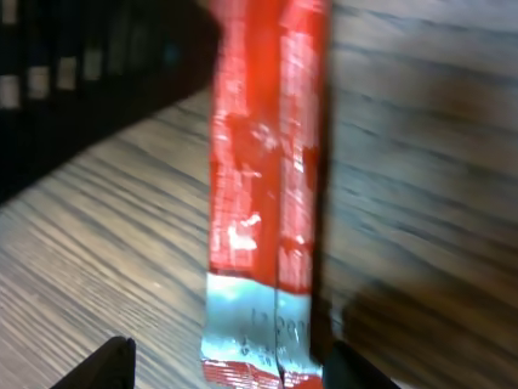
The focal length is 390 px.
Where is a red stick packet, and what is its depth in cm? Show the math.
Position in the image: (255, 351)
Edges: (211, 196), (316, 197)
Size in the image = sqrt((316 - 211)^2 + (197 - 196)^2) = 105 px
Actual size ≈ 2.5 cm
Distance from the camera = focal length * actual size / size in the image = 390 * 2.5 / 105 = 9.3 cm
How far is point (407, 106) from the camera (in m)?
0.084
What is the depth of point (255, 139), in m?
0.091
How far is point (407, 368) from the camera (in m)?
0.094
